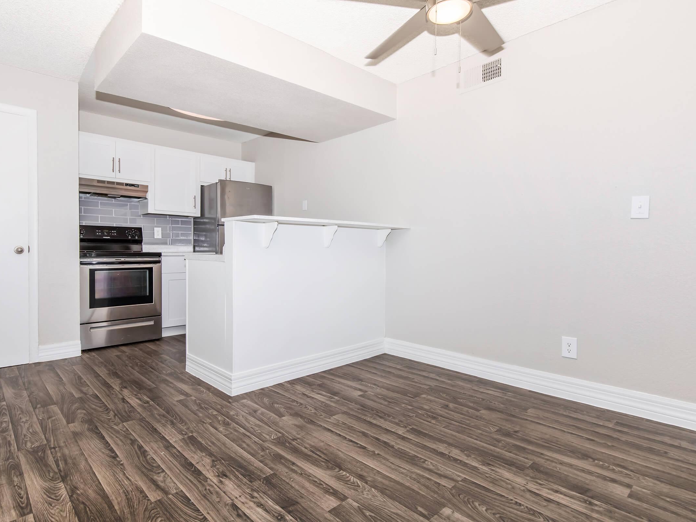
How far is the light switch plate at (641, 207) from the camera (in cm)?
226.2
